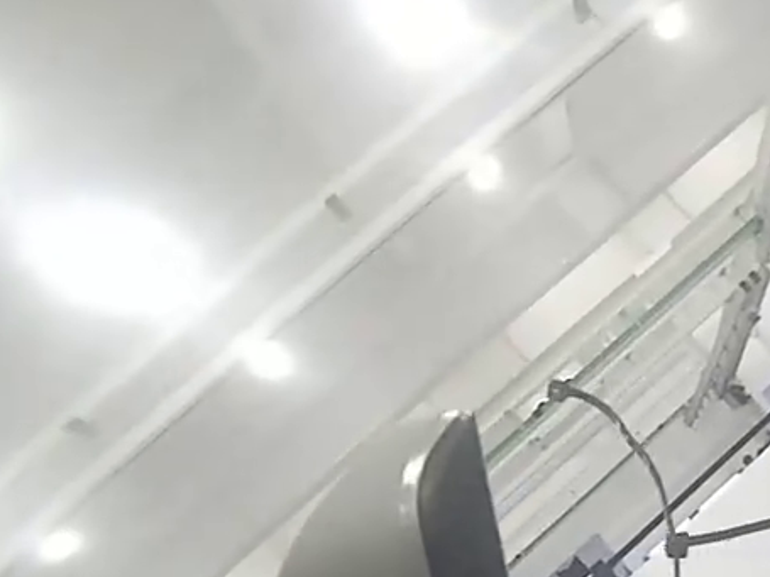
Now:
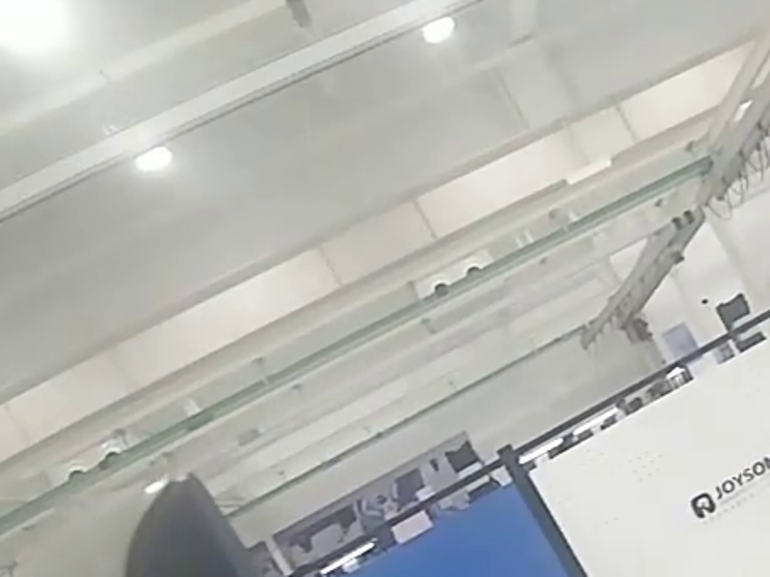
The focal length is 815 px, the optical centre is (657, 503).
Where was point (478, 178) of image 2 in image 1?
[550, 297]
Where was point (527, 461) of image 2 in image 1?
[637, 556]
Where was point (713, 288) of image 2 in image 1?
out of view
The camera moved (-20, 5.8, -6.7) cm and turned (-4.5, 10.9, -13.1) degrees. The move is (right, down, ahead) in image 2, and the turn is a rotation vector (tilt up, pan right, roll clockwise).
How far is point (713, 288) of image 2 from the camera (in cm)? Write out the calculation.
Match in image 1: out of view, so can't triangulate
Depth by eye ≈ 589.0 cm
